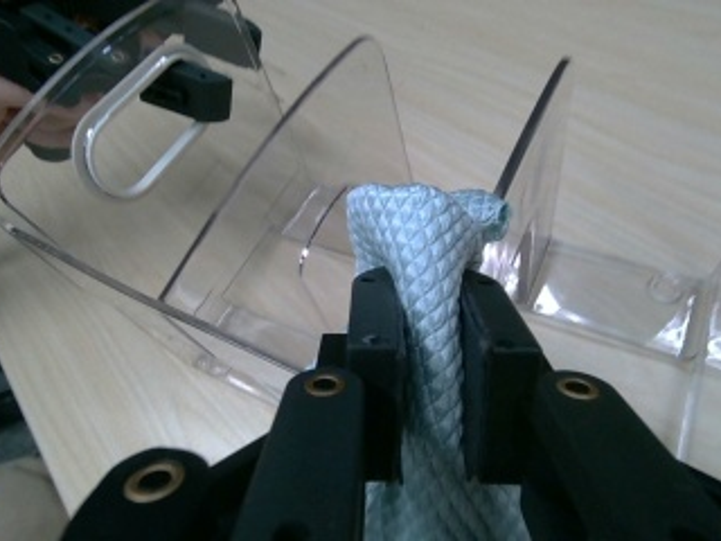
The pale blue quilted cloth at pixel [424, 242] appears at a camera distance of 93 millimetres.
Pixel [363, 341] appears at a camera distance of 75 millimetres.
Pixel [422, 154] appears at a camera distance of 332 millimetres.
Pixel [408, 316] appears at a camera distance of 91 millimetres.
Pixel [12, 127] appears at a camera distance of 257 millimetres.
Pixel [262, 413] appears at a camera distance of 251 millimetres.
The scene depth at pixel [278, 185] is 344 millimetres.
The distance between the lens and pixel [530, 476] is 73 millimetres.
